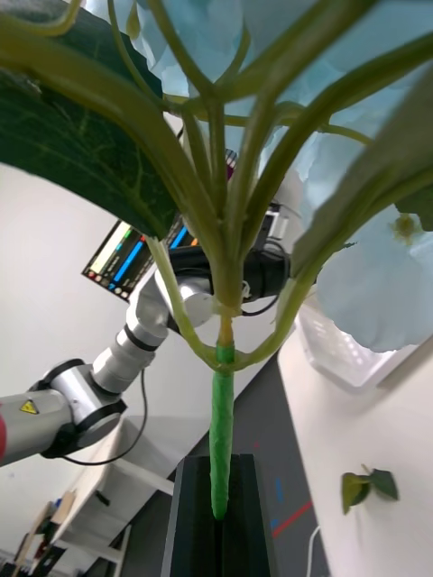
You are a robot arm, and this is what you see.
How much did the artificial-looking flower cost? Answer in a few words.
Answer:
Can't tell from the photo.
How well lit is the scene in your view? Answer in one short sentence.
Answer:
The scene is well lit, with bright white surfaces and a darker floor.
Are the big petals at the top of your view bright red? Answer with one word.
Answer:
No
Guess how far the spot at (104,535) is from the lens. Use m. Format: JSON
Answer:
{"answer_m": 3.45}
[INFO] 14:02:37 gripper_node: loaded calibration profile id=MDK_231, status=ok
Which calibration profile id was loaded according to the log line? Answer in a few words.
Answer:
MDK_231
